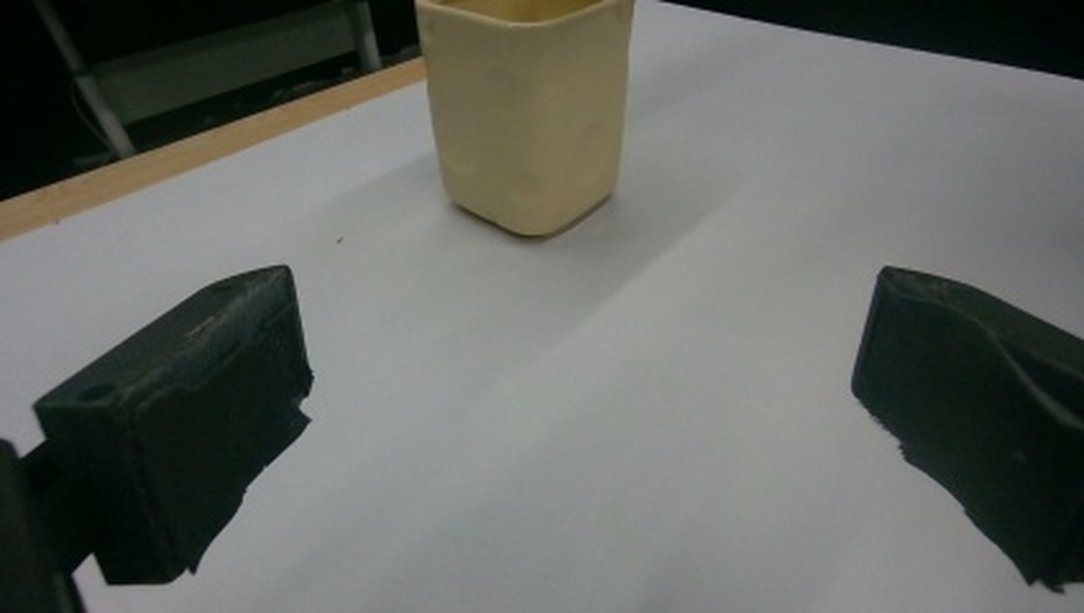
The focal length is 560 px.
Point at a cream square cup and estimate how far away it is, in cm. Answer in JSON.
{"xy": [525, 57], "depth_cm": 22.9}
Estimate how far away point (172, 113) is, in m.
1.470
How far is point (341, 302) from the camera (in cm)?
26.7
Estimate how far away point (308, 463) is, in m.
0.203
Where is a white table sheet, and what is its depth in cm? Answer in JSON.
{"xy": [591, 443], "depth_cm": 20.7}
